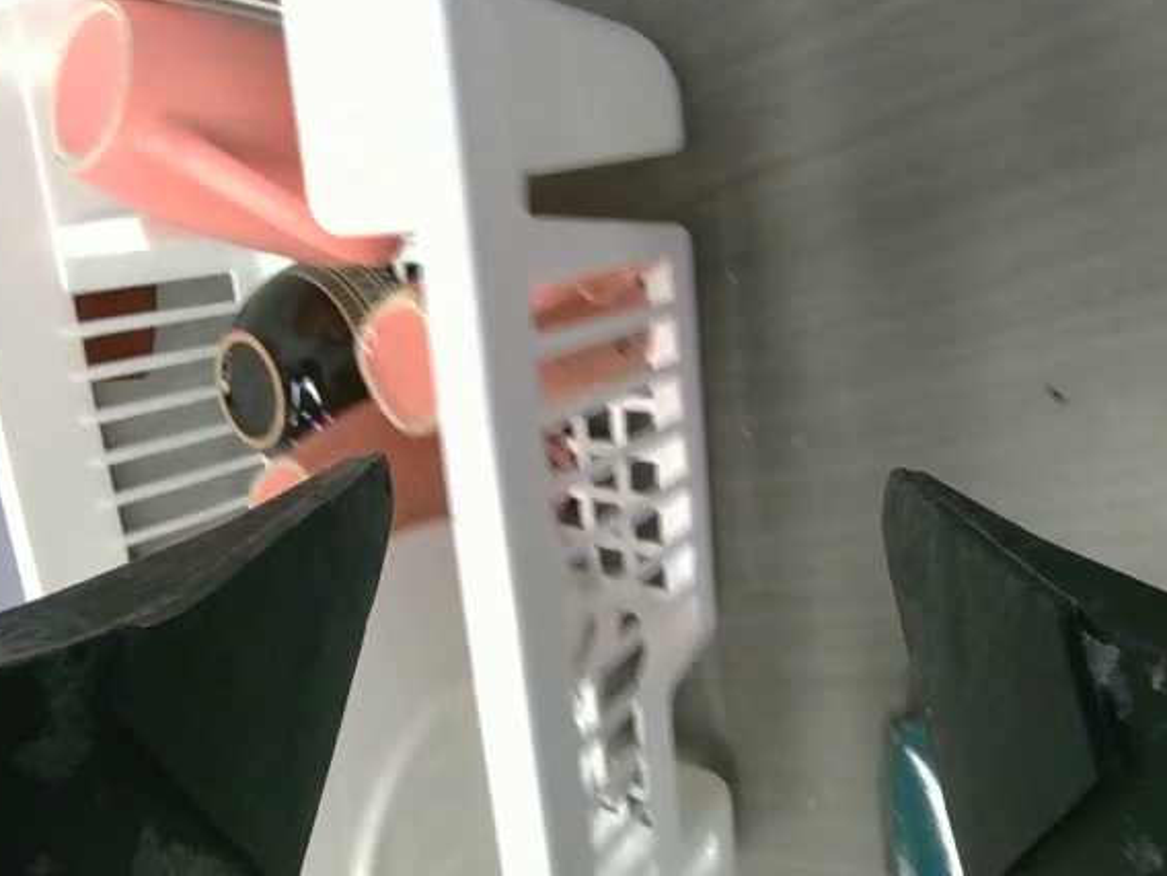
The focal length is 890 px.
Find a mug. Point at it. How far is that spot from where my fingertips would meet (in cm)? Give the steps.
Where the fingertips would meet: pixel (630, 486), depth: about 14.9 cm
Mug: pixel (173, 126), depth: about 27.7 cm
Ahead = object depth - fingertip depth = 27.7 - 14.9 = 12.8 cm
Right of the fingertips: about -14.6 cm
Down from the fingertips: about -9.8 cm
Total distance = sqrt(ahead^2 + right^2 + down^2) = sqrt(12.8^2 + (-14.6)^2 + (-9.8)^2) = 21.7 cm
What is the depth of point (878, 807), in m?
0.332
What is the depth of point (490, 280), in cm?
19.4
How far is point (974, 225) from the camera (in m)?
0.268
